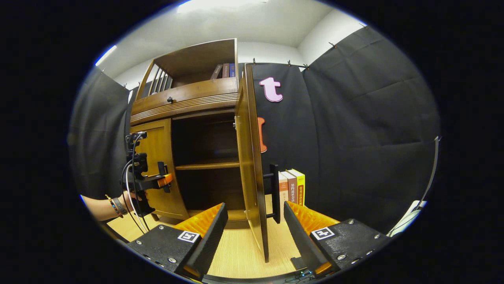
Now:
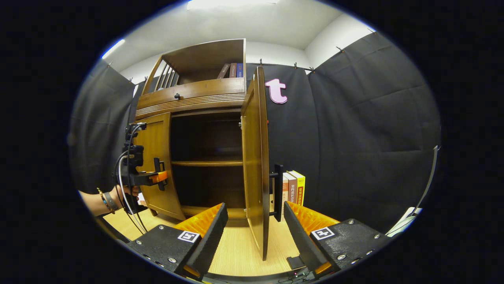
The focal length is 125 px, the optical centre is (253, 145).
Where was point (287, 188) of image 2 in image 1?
[287, 187]
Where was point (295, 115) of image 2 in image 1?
[292, 113]
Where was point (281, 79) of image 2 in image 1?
[275, 77]
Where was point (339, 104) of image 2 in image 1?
[335, 99]
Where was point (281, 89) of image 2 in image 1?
[276, 87]
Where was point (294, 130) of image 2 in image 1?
[291, 128]
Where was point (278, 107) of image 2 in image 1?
[274, 105]
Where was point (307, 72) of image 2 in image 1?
[301, 69]
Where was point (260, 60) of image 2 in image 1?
[254, 60]
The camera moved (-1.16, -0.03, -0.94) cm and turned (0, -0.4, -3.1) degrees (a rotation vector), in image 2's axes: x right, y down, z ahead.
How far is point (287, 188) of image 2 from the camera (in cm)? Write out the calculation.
Same point in image 1: (287, 187)
Lens distortion: too large to triangulate
Estimated depth ~ 52.7 cm
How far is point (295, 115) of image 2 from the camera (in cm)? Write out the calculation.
Same point in image 1: (292, 113)
Lens distortion: too large to triangulate
Estimated depth ~ 105.6 cm
